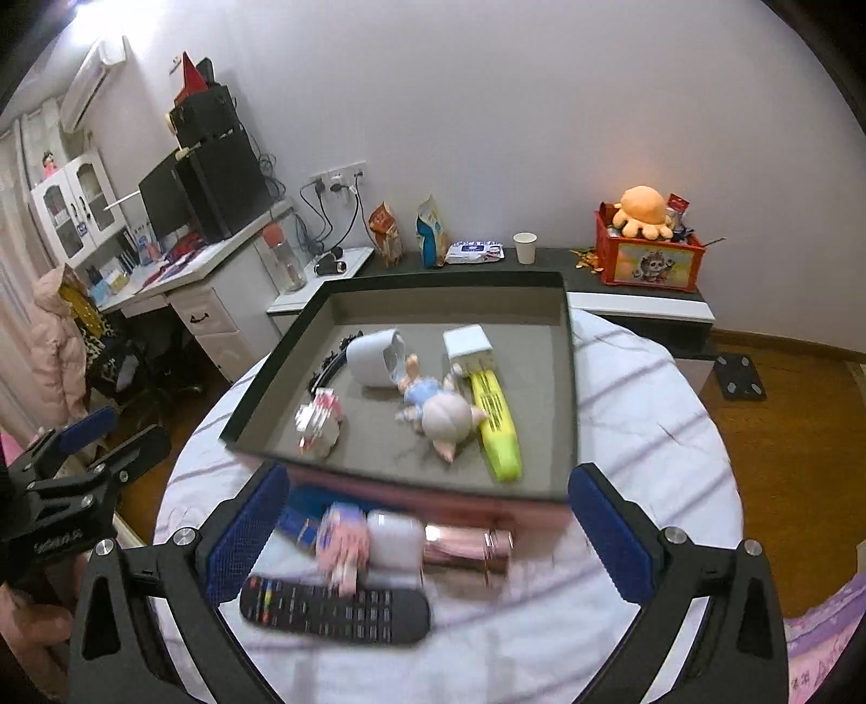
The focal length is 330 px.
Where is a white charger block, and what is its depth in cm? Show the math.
Position in the image: (467, 345)
Edges: (448, 355), (491, 345)
Apparent size = √((491 - 448)² + (355 - 345)²) = 44 px
True size ≈ 3.8 cm
Distance from the camera = focal length · true size / apparent size = 330 · 3.8 / 44 = 28.5 cm
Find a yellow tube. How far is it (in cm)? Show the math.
Position in the image: (497, 431)
Edges: (480, 430), (512, 421)
Apparent size = √((512 - 480)² + (430 - 421)²) = 33 px
True size ≈ 2.6 cm
Distance from the camera = focal length · true size / apparent size = 330 · 2.6 / 33 = 26.0 cm
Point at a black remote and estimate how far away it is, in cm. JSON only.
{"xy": [389, 617], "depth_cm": 17.2}
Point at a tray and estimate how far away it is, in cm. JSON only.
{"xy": [380, 460], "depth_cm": 26.9}
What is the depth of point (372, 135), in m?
0.922
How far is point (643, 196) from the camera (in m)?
0.690
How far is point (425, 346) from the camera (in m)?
0.353
